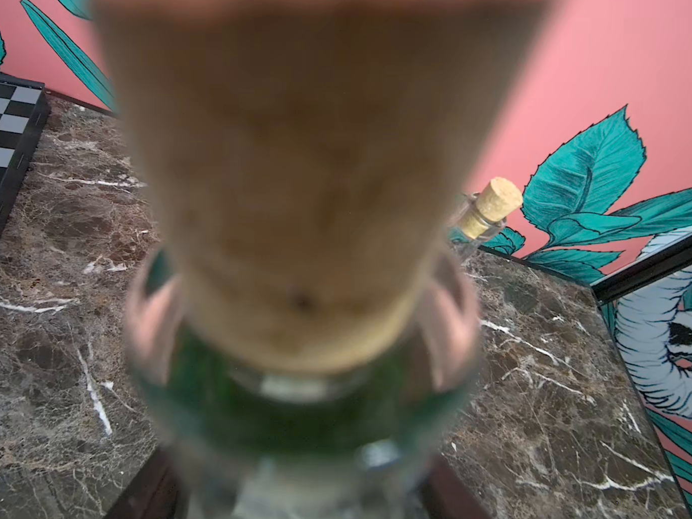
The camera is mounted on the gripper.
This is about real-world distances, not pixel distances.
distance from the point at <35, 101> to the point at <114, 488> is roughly 17 in
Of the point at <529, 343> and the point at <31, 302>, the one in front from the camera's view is the point at <31, 302>.
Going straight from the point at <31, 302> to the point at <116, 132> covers 10 in.
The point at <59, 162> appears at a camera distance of 15 in.
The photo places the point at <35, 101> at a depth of 15 in.
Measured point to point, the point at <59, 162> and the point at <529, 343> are 29 in apart.
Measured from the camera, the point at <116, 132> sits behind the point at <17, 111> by 4 in.
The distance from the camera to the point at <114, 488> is 11 in.
